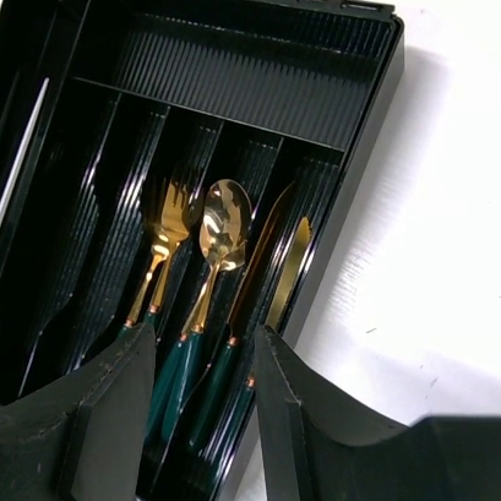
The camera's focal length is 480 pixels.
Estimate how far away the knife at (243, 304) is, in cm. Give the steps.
Actual span ≈ 18.6 cm
Edge pixels: (193, 451), (282, 192)
Span in the image = √((282 − 193)² + (451 − 192)²) = 274 px
Depth = focal length × actual span ÷ span in the image = 480 × 18.6 ÷ 274 = 32.6 cm
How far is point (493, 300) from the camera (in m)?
0.278
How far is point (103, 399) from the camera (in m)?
0.087
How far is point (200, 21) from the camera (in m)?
0.346
